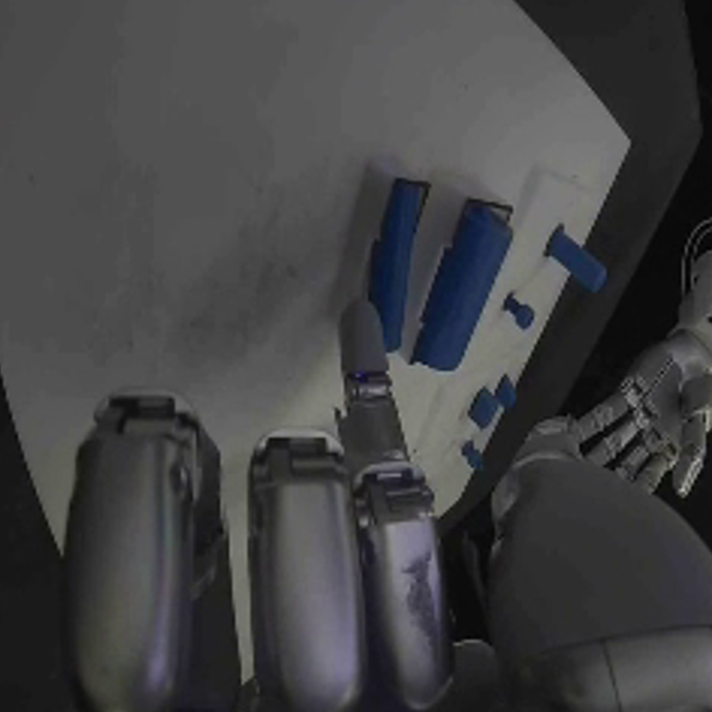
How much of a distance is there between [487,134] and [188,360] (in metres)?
0.162

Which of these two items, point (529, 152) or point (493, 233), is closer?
point (493, 233)

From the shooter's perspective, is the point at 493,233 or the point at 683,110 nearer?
the point at 493,233

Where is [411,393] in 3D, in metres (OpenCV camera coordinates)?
(0.037, 0.020, 0.267)

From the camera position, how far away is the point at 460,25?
14.7 centimetres

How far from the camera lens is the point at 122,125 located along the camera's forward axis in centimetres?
9.7

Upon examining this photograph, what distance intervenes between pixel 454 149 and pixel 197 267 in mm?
122

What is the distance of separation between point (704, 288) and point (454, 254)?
34.8 centimetres

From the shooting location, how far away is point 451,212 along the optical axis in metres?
0.205

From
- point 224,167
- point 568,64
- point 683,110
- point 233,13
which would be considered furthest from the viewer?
point 683,110

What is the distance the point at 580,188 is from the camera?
29.3 cm

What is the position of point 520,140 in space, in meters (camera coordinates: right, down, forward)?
(0.090, -0.103, 0.211)

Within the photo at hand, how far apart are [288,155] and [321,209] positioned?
2.5 cm

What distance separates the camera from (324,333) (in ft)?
0.630

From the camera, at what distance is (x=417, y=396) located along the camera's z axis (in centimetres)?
27.4

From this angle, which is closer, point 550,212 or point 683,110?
point 550,212

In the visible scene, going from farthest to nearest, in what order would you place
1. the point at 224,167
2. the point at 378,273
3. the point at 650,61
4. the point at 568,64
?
the point at 650,61, the point at 568,64, the point at 378,273, the point at 224,167

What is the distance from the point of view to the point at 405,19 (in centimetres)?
13.3

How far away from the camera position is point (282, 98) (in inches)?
4.85

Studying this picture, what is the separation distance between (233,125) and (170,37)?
0.097 ft

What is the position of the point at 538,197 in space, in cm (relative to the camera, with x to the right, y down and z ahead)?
(12.1, -9.1, 25.4)

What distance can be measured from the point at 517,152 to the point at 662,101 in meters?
0.284

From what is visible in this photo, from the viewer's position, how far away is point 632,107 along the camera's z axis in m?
0.288
